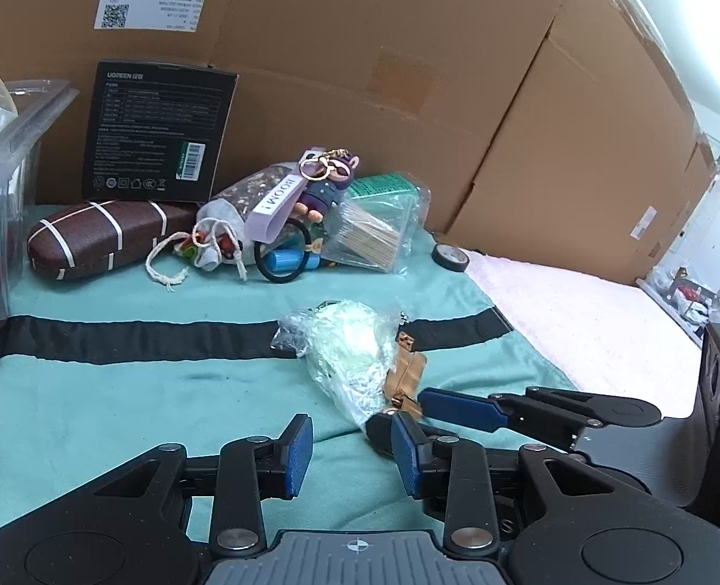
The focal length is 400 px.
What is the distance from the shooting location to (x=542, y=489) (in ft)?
0.230

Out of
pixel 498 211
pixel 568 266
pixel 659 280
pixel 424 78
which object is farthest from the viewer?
pixel 659 280

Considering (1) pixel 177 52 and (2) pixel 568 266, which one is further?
(2) pixel 568 266

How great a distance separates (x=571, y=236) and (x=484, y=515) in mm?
707

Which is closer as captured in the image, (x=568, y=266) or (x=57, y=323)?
(x=57, y=323)

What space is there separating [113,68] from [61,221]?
10.7 centimetres

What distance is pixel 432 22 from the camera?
31.3 centimetres

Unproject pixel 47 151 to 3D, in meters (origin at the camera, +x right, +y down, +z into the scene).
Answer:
(-0.243, -0.118, 0.227)

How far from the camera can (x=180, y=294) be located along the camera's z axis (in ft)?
0.821

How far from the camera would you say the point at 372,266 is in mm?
368

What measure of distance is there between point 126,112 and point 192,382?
0.605ft

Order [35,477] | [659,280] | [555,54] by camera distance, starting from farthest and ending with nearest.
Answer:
[659,280] > [555,54] > [35,477]

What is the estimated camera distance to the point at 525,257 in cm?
62.6

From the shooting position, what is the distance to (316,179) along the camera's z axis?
294 millimetres

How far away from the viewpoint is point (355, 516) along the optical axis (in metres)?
0.167

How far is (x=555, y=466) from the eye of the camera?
0.275 feet

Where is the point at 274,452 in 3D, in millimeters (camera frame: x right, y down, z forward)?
(-23, 42, 99)

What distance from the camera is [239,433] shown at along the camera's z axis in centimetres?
18.3

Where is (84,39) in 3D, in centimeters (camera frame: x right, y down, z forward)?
(-19.8, -19.2, 19.4)

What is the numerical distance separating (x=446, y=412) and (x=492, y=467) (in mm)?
137

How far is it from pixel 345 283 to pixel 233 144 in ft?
0.514

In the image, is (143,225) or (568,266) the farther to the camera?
(568,266)

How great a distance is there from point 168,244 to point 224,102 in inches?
4.46
